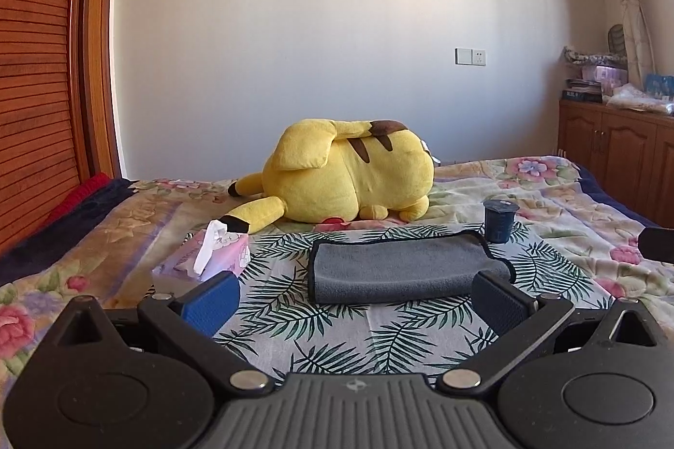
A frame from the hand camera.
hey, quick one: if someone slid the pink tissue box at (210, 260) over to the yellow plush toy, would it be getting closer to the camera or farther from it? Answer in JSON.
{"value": "farther"}

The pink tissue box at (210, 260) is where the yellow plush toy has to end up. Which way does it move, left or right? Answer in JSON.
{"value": "left"}

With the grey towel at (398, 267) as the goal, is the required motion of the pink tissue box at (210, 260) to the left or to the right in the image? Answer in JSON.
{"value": "right"}

